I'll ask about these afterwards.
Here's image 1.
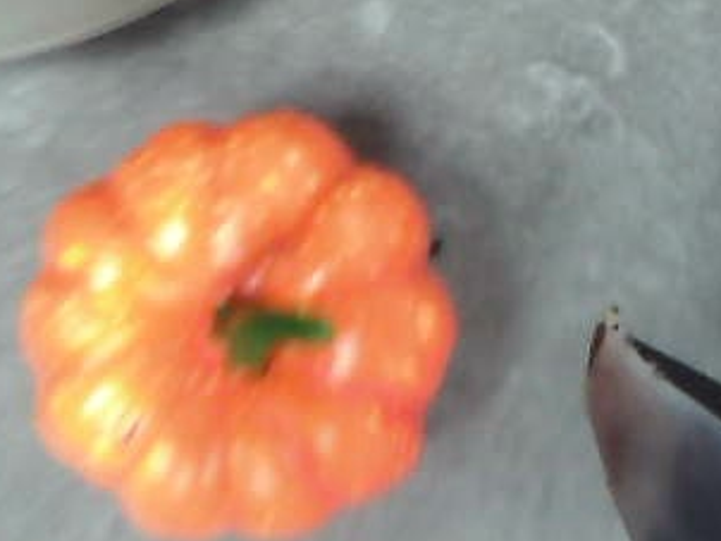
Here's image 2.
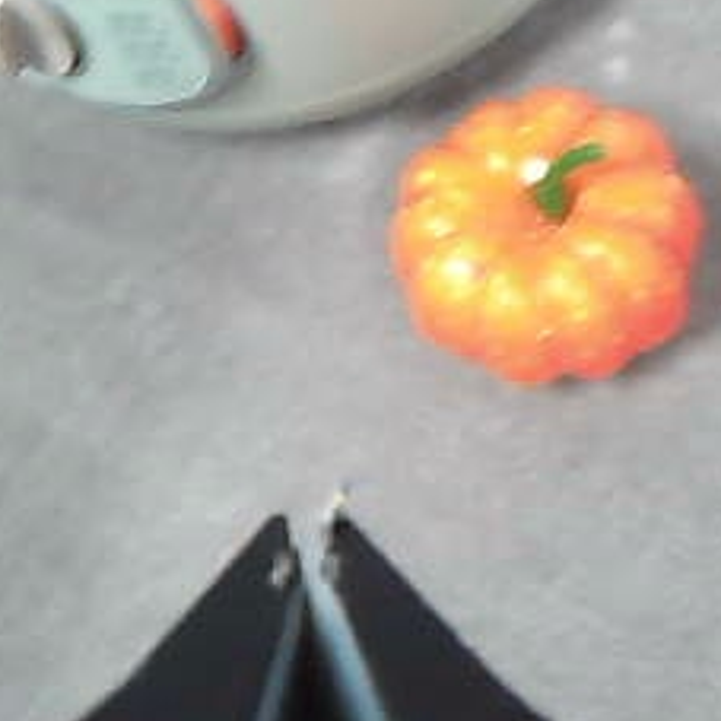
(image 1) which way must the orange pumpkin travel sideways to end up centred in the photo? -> right
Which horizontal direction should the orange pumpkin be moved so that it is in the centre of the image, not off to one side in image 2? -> left
